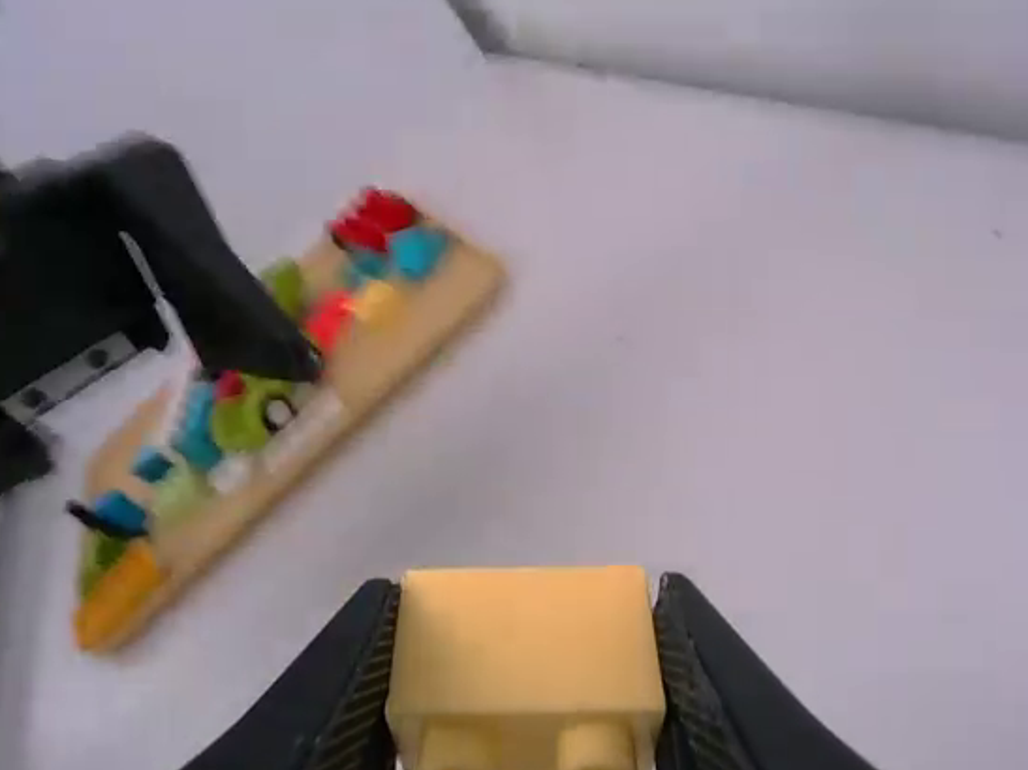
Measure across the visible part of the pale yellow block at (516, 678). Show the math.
Actual span ~ 3.0 cm
Edges: (391, 678), (658, 678)
Span in the image = 658 - 391 = 267 px
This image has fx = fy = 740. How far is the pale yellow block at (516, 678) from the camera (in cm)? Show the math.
Distance = focal length * actual span / span in the image = 740 * 3.0 / 267 = 8.3 cm
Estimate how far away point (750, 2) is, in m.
0.45
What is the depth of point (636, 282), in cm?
43.1
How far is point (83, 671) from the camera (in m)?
0.48
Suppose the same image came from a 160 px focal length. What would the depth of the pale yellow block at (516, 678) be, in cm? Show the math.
Distance = focal length * actual span / span in the image = 160 * 3.0 / 267 = 1.8 cm
